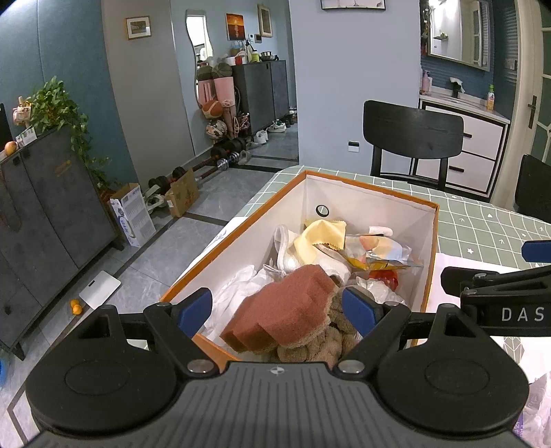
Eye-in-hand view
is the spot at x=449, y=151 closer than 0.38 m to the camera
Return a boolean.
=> False
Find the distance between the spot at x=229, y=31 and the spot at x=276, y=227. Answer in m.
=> 3.19
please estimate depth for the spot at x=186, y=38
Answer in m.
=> 1.93
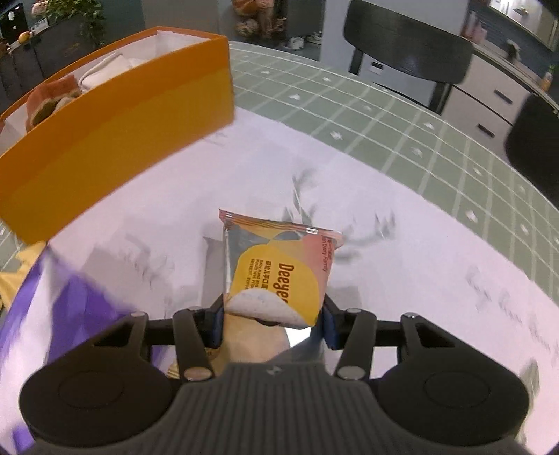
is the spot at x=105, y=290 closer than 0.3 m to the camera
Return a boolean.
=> True
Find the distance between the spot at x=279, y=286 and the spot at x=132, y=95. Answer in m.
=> 0.23
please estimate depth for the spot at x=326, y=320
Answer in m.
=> 0.12
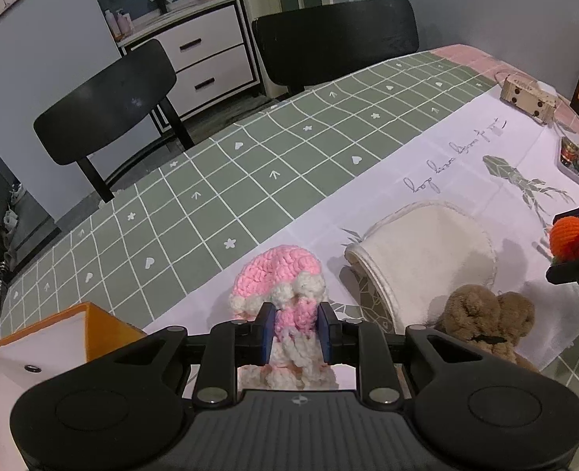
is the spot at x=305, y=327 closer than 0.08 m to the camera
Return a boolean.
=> False
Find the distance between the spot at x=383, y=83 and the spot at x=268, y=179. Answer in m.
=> 0.30
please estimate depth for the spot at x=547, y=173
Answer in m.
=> 0.30
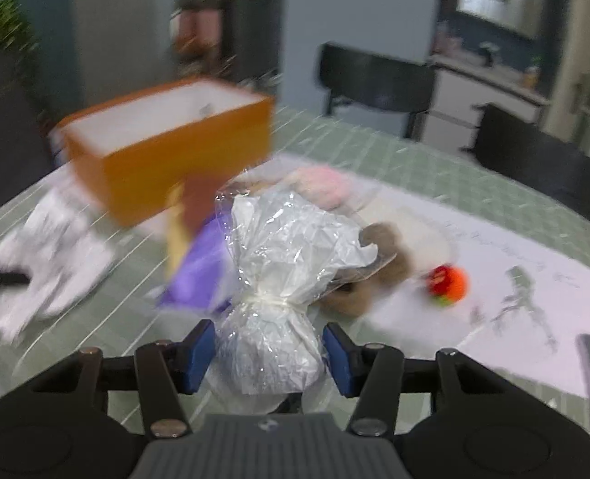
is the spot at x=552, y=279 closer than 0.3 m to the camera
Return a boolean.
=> False
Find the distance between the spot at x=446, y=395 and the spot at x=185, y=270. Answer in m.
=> 0.26
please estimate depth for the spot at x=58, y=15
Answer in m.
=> 1.42
